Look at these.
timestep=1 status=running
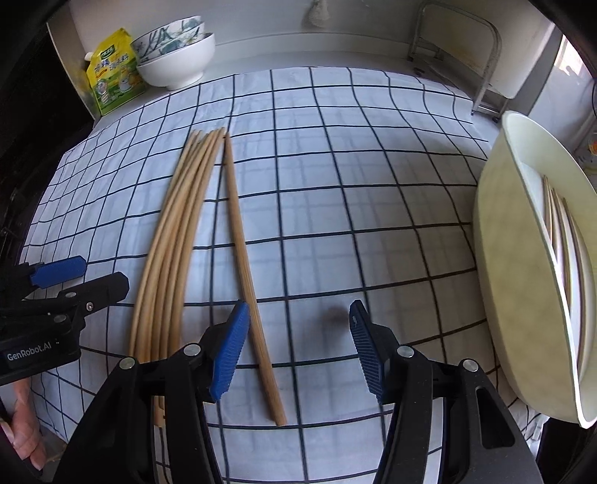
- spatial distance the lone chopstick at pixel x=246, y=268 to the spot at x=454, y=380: 0.125 m
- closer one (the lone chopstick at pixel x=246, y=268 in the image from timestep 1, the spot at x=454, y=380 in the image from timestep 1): The spot at x=454, y=380 in the image from timestep 1
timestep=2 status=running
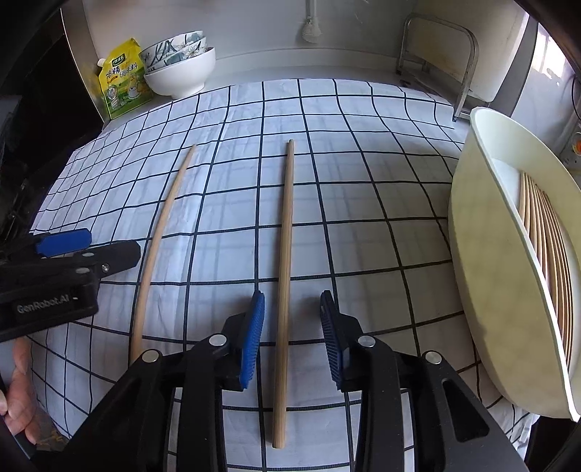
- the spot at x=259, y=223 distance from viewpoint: 0.156 m
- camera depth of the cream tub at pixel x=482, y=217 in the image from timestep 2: 0.082 m
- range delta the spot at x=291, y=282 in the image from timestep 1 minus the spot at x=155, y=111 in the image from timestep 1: -0.080 m
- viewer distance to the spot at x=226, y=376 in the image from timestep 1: 0.078 m
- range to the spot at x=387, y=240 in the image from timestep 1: 0.146 m
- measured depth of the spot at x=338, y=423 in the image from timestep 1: 0.102 m
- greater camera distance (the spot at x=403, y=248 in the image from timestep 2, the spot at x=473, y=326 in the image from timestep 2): The spot at x=403, y=248 in the image from timestep 2
